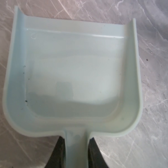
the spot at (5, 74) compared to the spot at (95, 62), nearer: The spot at (5, 74).
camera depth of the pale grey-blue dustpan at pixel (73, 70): 0.12 meters.
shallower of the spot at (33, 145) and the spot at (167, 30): The spot at (33, 145).
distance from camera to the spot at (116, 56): 0.14 meters.
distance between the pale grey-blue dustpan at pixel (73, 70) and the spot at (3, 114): 0.09 meters.
